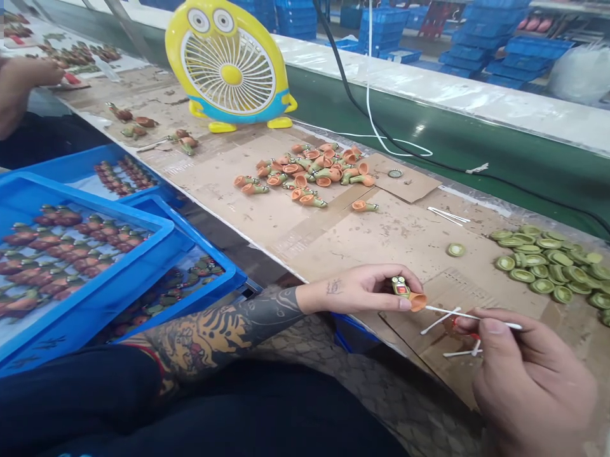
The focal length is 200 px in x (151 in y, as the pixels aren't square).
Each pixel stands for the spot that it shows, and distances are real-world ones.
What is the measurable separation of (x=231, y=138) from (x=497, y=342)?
0.71 meters

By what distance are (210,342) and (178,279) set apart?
15.41 inches

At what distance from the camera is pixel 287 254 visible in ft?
1.14

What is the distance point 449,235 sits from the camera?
34.3 centimetres

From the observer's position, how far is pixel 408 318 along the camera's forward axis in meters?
0.26

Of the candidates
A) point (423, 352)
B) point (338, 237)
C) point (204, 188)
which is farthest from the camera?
point (204, 188)

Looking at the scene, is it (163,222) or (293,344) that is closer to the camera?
(293,344)

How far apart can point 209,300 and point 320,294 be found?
38.5 cm

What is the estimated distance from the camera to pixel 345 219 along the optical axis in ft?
1.25

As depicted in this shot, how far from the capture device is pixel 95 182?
833mm

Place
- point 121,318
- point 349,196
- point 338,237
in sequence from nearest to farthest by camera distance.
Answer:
point 338,237, point 349,196, point 121,318

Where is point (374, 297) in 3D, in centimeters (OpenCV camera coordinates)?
(7.6, 9.9, 20.7)

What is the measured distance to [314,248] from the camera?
0.35 metres

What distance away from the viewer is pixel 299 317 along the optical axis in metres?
0.27

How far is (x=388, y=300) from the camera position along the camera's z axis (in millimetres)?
205

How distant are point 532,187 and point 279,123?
67.4cm

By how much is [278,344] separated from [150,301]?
39.0 cm

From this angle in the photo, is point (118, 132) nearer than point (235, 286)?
No

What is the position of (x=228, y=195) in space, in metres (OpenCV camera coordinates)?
(-0.158, -0.092, 0.437)

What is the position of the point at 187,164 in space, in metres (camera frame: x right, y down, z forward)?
(-0.276, -0.202, 0.508)

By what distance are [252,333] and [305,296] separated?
92 millimetres

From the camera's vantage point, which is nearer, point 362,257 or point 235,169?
point 362,257

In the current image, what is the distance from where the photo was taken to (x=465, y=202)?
1.268 ft
